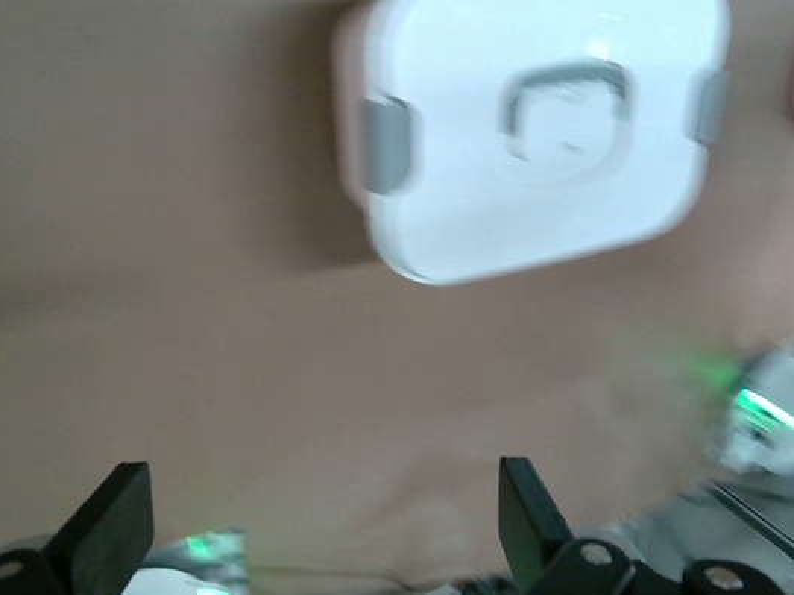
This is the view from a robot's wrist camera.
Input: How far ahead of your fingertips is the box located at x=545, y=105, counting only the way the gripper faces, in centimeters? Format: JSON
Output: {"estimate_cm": 30.4}
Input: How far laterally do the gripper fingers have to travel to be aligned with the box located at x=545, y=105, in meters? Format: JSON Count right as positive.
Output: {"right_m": 0.149}
